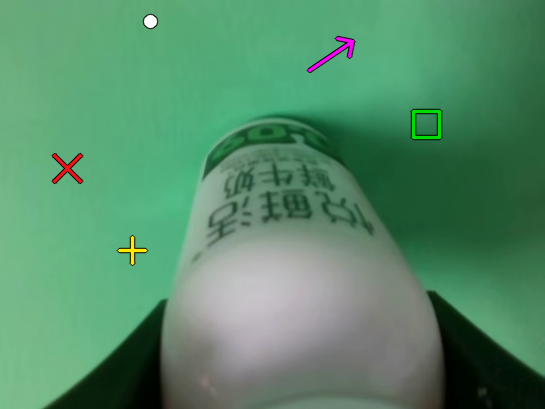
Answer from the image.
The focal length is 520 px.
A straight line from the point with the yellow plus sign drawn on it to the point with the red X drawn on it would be 1.3 inches long.
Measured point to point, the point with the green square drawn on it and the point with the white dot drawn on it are 3.3 inches apart.
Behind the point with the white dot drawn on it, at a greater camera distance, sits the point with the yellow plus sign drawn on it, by 1.1 inches.
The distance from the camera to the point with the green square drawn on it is 6.2 inches.
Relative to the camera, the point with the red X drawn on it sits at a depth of 6.2 inches.
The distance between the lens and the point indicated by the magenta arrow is 5.8 inches.
